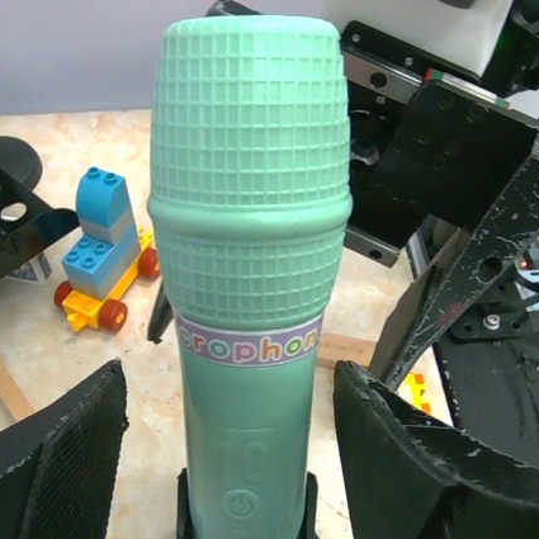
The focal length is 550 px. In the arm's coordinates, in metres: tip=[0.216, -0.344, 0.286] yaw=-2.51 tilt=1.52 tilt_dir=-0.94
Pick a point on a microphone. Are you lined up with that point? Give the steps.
Microphone: at (249, 206)
Where the gripper would land if lowered straight down: (229, 375)
Error right in the picture ≈ 0.008 m
Error up in the picture ≈ 0.003 m
Picture right, in the arm's axes = (cos(yaw), sin(yaw)) = (cos(-2.51), sin(-2.51)) = (-0.807, -0.590)
Picture up, in the arm's axes = (-sin(yaw), cos(yaw)) = (0.590, -0.807)
Move = error right × picture right + error up × picture up = 0.008 × (-0.807, -0.590) + 0.003 × (0.590, -0.807) = (-0.005, -0.007) m
New position = tip + move = (0.216, -0.344) + (-0.005, -0.007) = (0.211, -0.351) m
Length of the move = √((-0.005)² + (-0.007)²) = 0.009 m
Lined up (within 0.02 m)? 0.009 < 0.02, so yes
